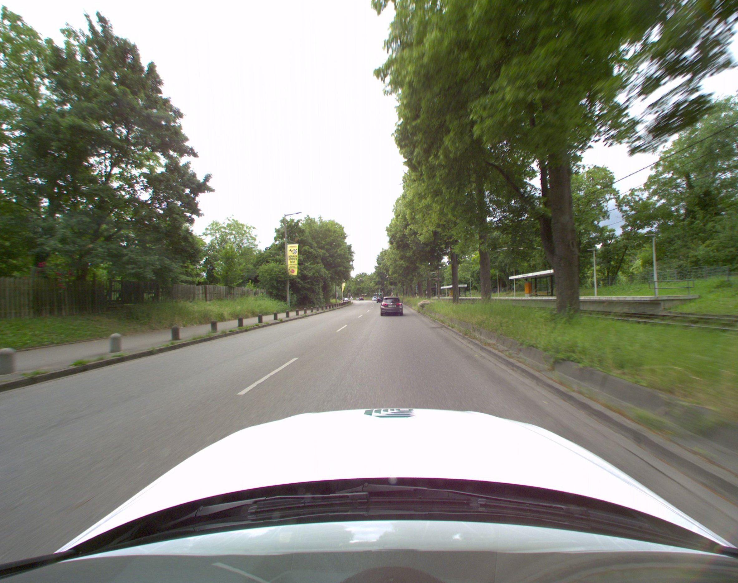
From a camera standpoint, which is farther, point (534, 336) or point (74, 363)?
point (74, 363)

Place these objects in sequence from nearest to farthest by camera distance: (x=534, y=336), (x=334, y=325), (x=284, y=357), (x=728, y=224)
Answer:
(x=534, y=336) → (x=284, y=357) → (x=334, y=325) → (x=728, y=224)

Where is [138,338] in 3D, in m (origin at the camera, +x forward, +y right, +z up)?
(12.86, -9.38, -1.91)

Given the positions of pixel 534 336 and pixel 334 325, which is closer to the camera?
pixel 534 336

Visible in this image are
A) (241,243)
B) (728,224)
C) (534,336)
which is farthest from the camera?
(241,243)

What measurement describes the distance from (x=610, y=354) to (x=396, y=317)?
660 inches

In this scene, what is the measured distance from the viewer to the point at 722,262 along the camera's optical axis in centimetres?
2125

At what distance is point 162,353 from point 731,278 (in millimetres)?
30438

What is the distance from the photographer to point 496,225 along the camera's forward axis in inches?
451

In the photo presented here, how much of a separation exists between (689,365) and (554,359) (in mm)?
2095

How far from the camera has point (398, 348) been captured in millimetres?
8884

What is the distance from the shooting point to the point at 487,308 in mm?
11110

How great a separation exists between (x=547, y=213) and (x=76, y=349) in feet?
51.5

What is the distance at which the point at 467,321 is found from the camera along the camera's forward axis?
11.9 metres

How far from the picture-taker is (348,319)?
2034 cm

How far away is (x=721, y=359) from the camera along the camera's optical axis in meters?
2.82

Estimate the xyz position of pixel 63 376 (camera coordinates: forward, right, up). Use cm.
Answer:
(726, -694, -192)

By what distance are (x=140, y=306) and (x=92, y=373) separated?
10.1 meters

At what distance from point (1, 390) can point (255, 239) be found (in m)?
37.8

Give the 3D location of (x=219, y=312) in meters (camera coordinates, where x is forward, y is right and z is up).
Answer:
(20.91, -10.03, -1.43)

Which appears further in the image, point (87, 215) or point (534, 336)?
point (87, 215)

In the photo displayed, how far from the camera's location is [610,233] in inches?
1398

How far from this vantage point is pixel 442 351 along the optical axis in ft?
26.7
